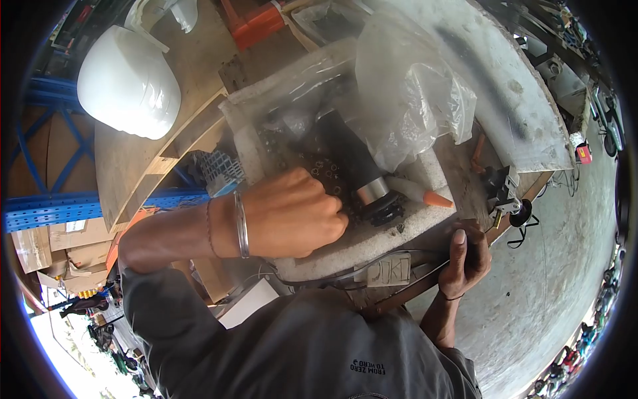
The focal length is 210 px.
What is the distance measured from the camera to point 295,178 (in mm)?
181

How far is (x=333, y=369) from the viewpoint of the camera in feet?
0.570

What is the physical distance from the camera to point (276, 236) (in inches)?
6.23

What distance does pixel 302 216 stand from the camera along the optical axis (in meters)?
0.165

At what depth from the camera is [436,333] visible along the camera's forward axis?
29.9 centimetres

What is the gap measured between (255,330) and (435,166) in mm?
306

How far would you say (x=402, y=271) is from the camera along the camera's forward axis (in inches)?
9.85

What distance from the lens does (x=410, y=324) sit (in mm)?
289

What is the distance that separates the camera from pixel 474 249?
0.635ft

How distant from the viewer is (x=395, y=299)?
11.58 inches

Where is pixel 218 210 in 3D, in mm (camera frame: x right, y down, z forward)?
(-83, 10, 153)

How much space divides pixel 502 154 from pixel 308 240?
325 millimetres

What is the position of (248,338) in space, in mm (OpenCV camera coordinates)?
(-95, 186, 212)

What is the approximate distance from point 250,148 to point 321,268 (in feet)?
0.491

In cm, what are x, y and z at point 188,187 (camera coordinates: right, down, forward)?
(-104.4, -8.7, 139.0)
